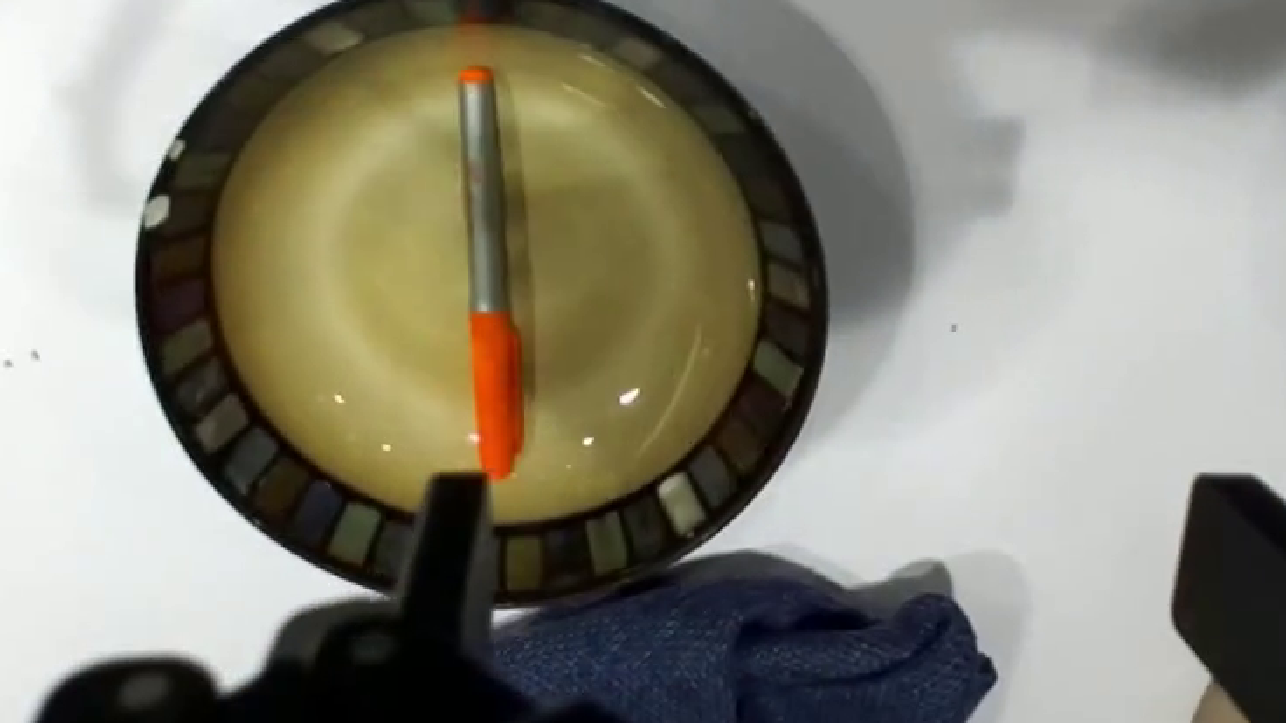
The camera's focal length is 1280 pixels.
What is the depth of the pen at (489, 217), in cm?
42.9
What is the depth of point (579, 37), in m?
0.352
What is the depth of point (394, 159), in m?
0.399
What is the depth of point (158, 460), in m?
0.454
